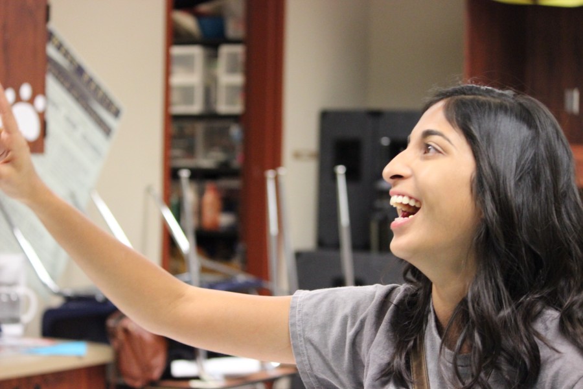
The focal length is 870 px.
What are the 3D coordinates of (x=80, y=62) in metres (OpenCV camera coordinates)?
(-0.84, -0.52, 3.44)

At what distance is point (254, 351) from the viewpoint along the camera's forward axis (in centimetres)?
142

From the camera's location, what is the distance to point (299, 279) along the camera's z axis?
4.88 metres

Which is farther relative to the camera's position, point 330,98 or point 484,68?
point 330,98

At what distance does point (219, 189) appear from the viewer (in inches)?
210

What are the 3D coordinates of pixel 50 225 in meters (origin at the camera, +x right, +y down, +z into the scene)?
(-0.37, 0.05, 1.34)

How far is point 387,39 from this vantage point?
5.85m

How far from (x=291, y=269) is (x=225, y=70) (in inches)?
64.3

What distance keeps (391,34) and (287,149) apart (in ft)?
4.66

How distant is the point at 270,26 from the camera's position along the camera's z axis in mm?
4797

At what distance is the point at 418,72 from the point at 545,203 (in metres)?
4.61

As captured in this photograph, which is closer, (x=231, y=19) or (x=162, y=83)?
(x=162, y=83)

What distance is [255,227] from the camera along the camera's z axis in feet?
15.8

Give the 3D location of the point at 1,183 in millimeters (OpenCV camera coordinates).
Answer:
(-423, -16, 1269)

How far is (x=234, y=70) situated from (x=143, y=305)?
3847 mm

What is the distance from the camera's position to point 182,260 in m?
5.18

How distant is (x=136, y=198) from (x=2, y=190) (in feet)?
8.01

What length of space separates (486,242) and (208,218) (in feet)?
13.2

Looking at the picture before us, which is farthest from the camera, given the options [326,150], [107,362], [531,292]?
[326,150]

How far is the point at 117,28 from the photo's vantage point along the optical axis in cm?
362

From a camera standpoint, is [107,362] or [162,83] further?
[162,83]

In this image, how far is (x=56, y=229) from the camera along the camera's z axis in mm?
1335

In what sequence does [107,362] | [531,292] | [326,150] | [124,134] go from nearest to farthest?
[531,292]
[107,362]
[124,134]
[326,150]
